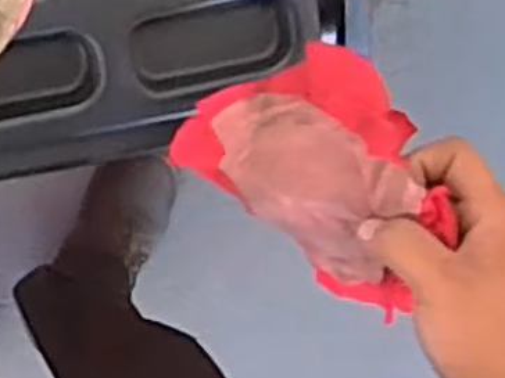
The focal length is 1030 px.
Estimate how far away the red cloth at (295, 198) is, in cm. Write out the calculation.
Edge pixels: (183, 122), (412, 310)
Physical size: about 15.4 cm
Size in pixels = sqrt((412 - 183)^2 + (310 - 122)^2) = 296 px
Depth = focal length * physical size / size in pixels = 1030 * 15.4 / 296 = 53.6 cm
